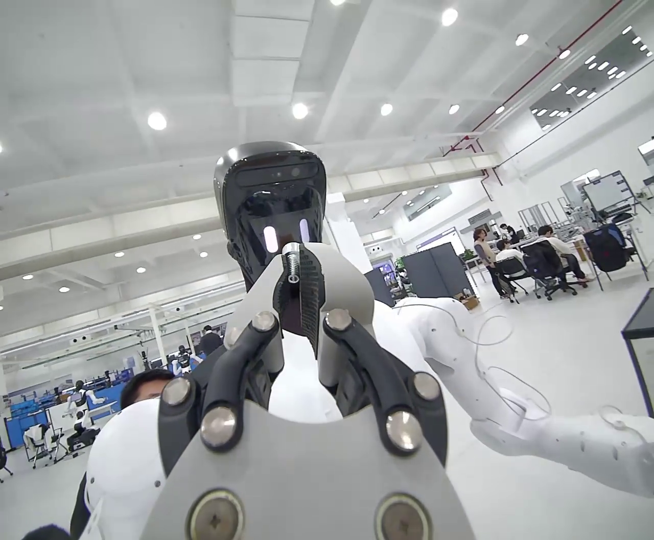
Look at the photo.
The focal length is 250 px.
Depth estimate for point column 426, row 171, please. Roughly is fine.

5.7 m

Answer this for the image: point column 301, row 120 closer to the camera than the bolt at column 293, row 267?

nope

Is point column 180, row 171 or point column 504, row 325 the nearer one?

point column 504, row 325

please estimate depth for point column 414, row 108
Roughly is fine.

4.2 m

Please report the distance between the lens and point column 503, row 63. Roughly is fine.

3.7 m

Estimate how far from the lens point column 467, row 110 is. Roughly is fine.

4.6 m

